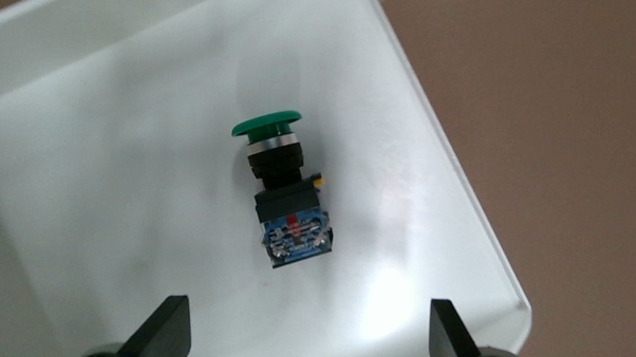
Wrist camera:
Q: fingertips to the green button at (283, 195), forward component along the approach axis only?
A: approx. 1.9 inches
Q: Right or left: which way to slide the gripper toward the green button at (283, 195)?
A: left
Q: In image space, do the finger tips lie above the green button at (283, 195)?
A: no
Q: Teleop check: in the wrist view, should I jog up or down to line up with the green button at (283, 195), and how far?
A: 1.4 inches up
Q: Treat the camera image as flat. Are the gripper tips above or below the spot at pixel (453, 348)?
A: above
